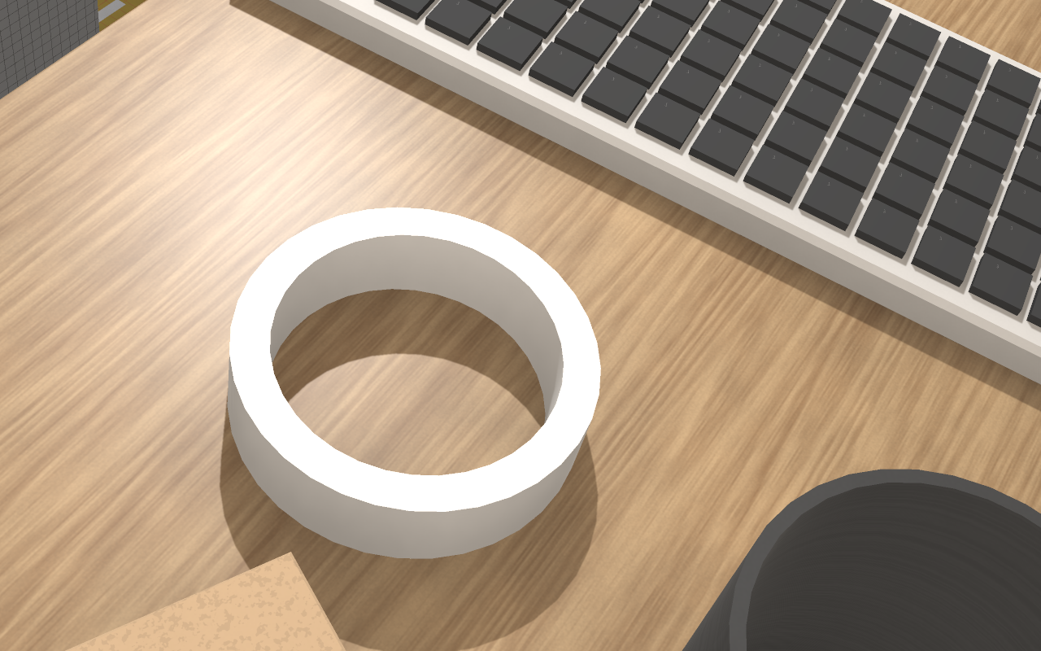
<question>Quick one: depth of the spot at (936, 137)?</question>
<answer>457 millimeters</answer>
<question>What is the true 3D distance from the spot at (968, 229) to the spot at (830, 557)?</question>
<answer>182 millimeters</answer>
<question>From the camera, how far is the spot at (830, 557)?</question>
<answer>286 millimeters</answer>
